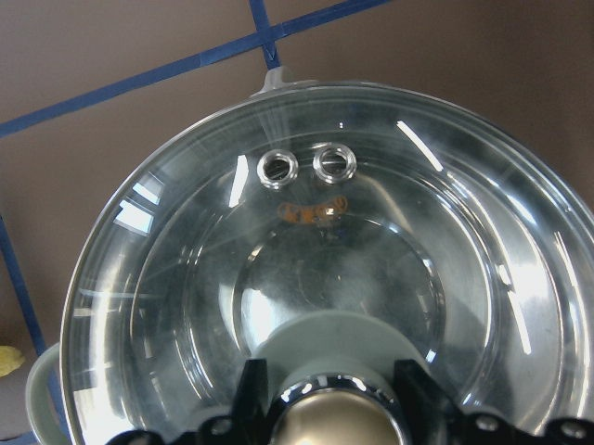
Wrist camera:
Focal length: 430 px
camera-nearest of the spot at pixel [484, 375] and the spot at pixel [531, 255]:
the spot at pixel [531, 255]
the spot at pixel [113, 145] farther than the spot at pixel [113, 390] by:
0.118 meters
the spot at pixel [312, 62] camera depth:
0.304 meters
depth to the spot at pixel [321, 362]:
0.135 meters
